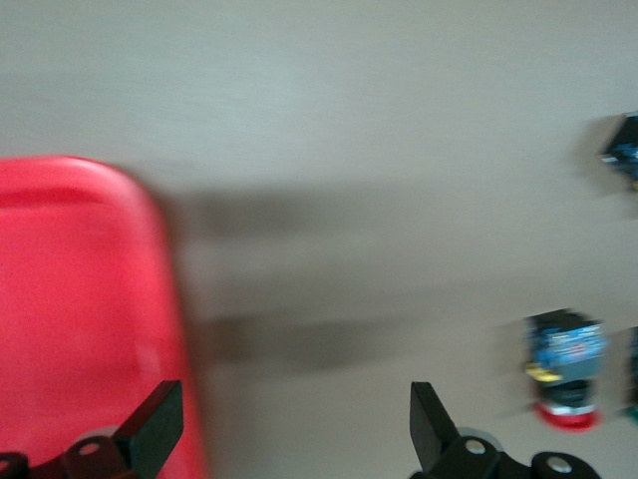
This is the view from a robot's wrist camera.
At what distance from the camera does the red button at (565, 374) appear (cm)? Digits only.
25.7
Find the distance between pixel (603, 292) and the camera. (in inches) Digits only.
11.2
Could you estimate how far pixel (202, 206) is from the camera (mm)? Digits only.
214
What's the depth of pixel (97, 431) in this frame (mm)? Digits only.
225
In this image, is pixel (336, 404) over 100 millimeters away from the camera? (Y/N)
Y
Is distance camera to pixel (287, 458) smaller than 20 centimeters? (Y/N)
N
